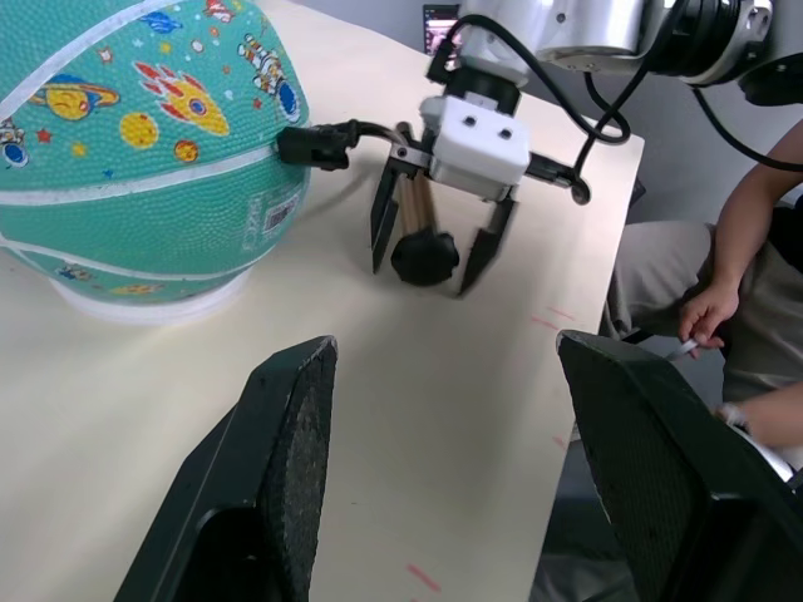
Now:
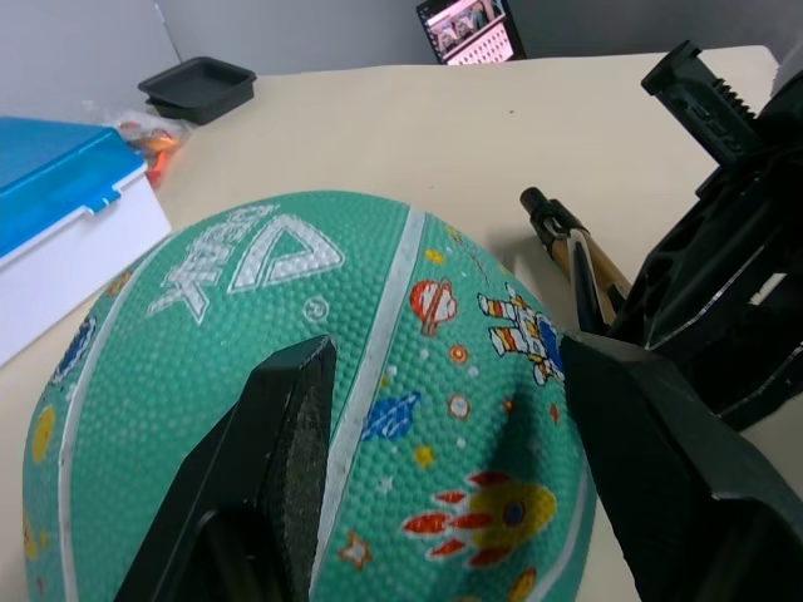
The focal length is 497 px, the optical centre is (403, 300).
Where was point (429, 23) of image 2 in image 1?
[430, 23]
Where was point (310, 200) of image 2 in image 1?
out of view
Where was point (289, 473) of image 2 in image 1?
on the gripper
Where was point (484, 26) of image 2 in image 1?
hidden
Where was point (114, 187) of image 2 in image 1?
out of view
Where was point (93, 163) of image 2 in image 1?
out of view
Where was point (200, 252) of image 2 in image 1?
out of view
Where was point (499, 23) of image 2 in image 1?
hidden
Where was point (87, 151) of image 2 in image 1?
out of view
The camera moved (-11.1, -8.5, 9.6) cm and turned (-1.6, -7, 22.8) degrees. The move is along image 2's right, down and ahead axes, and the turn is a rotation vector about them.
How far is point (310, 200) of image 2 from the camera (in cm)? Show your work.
Match in image 1: out of view, so can't triangulate
Depth by eye ~ 13.9 cm
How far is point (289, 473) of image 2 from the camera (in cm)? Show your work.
Match in image 1: it moves with the camera, so can't triangulate
Depth by eye ~ 6.7 cm
